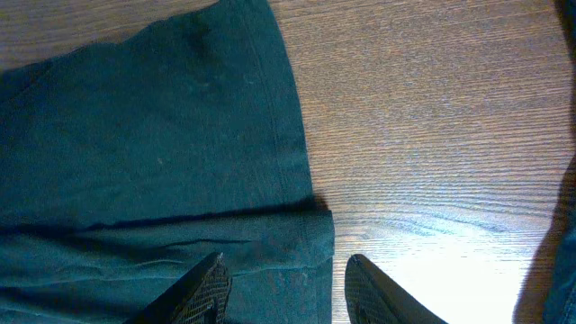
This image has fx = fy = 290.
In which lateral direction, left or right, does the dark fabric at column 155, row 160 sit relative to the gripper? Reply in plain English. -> Left!
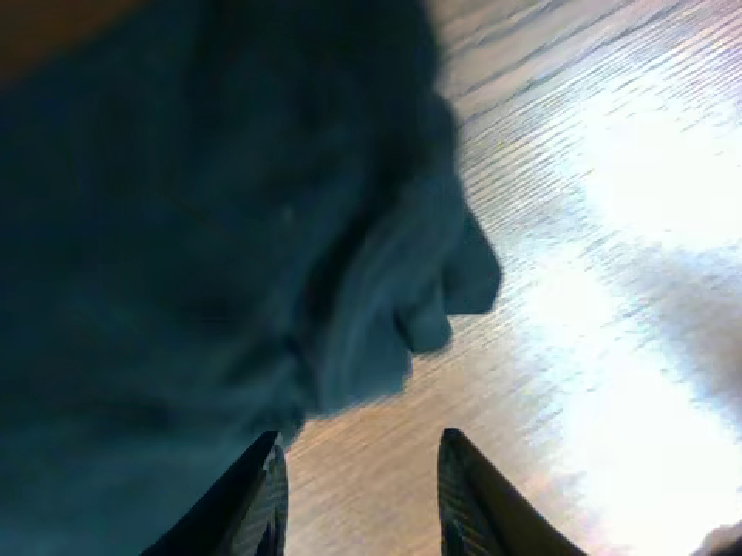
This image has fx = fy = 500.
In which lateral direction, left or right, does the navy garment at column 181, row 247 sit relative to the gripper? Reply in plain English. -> Left!
